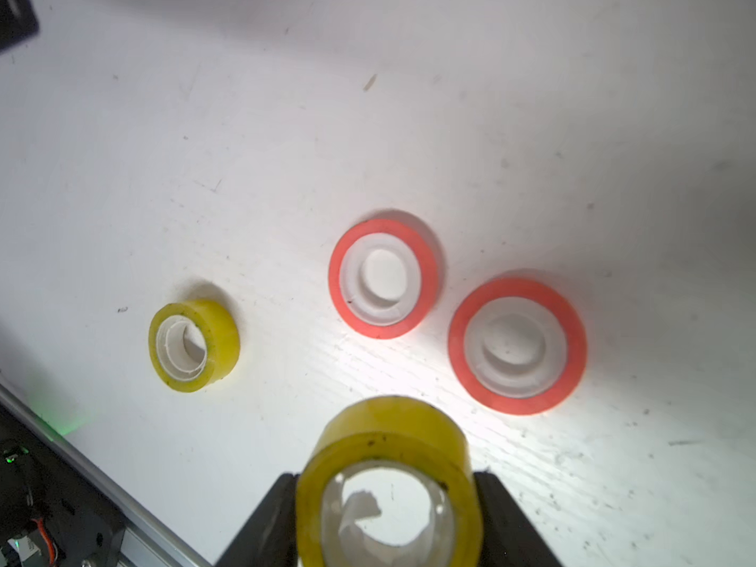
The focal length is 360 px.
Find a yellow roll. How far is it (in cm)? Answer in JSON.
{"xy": [394, 432], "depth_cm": 7.4}
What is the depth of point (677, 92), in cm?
12.5
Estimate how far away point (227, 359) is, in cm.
19.2
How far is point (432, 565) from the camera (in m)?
0.08
